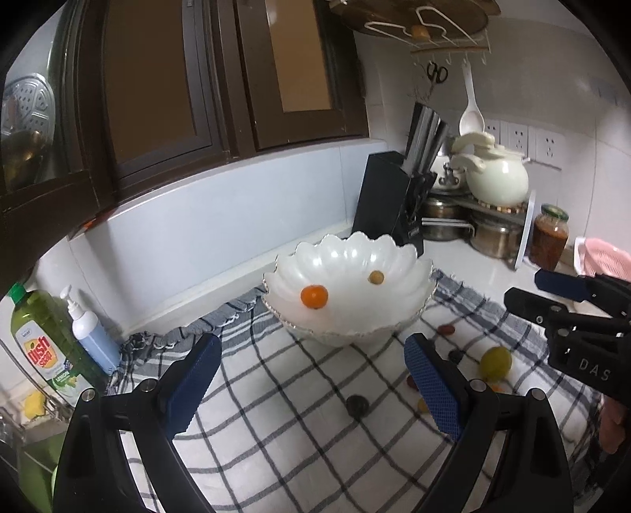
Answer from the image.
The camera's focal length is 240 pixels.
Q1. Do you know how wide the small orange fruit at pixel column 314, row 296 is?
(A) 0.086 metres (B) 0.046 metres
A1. B

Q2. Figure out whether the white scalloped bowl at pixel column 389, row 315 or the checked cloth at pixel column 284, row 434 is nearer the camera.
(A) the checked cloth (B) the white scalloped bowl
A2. A

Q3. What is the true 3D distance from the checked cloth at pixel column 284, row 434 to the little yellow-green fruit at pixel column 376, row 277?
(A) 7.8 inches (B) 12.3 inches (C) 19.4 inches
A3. B

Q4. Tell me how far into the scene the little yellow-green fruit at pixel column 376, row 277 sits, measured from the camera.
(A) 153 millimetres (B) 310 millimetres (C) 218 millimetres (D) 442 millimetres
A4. D

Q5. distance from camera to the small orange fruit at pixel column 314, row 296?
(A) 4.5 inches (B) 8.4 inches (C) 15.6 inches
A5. C

